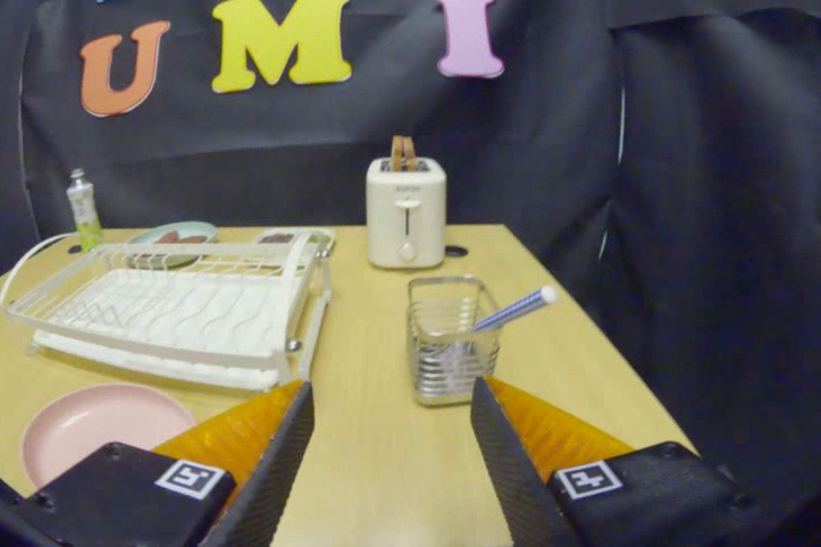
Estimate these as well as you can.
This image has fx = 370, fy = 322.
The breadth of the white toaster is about 4.6 inches.
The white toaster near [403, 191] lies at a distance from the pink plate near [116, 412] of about 19.1 inches.
